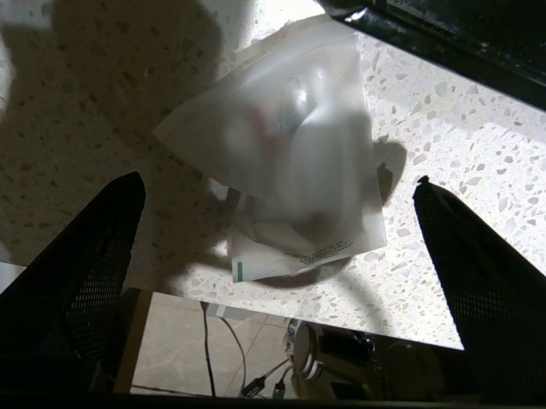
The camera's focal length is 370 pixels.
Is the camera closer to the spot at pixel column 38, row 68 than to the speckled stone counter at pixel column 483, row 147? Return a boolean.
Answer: True
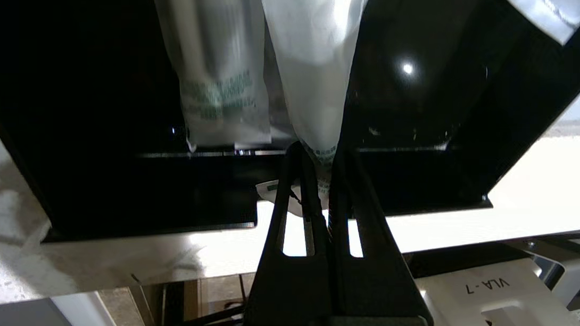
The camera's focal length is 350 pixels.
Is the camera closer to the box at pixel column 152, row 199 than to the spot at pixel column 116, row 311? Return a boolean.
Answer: True
